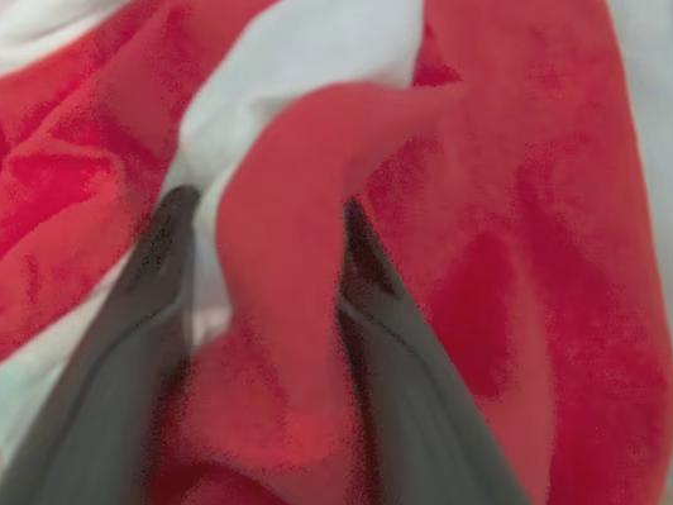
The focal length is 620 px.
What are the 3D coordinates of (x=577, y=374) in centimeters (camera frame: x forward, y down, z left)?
(12.8, 2.2, -4.5)

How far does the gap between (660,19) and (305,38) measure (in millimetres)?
89

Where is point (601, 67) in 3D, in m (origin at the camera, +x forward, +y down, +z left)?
(0.127, -0.037, -0.052)

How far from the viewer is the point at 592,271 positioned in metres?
0.128

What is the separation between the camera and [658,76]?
0.140 meters

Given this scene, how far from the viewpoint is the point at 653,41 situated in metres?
0.137

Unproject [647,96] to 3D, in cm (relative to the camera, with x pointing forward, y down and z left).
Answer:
(14.2, -3.4, -6.7)

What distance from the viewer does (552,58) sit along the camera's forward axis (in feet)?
0.407

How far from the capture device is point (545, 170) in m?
0.126

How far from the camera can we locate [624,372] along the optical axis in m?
0.127

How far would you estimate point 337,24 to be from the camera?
91mm

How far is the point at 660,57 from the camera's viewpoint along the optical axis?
139 millimetres

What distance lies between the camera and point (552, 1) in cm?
12.2
